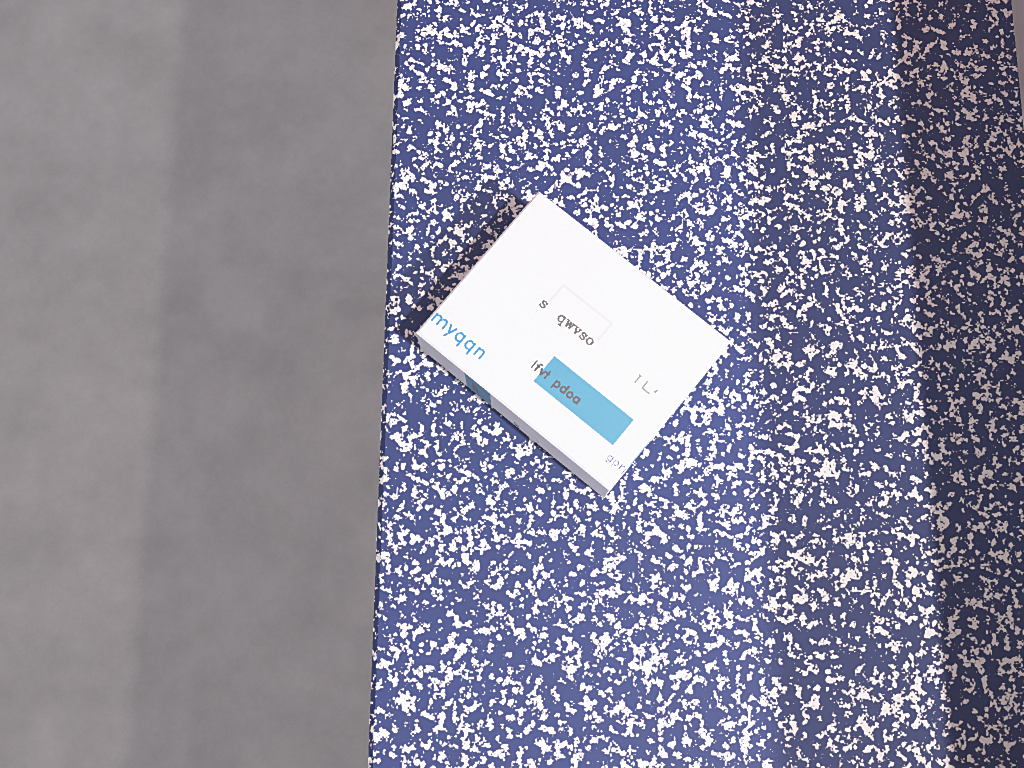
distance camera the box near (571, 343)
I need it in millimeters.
445 millimeters

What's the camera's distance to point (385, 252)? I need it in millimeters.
1186 millimeters

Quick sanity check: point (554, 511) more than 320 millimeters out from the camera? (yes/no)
yes

